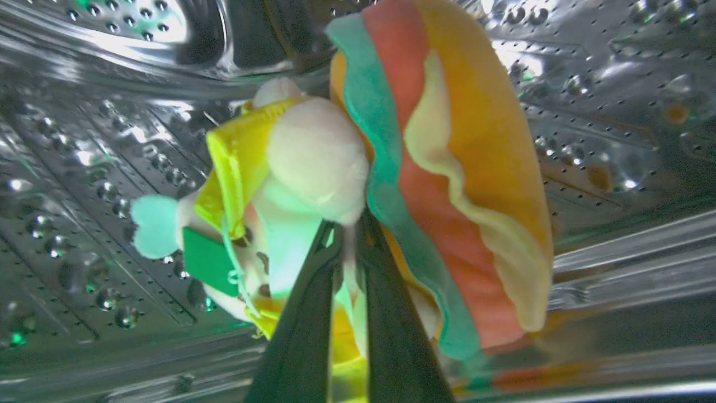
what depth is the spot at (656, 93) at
approximately 0.221 meters
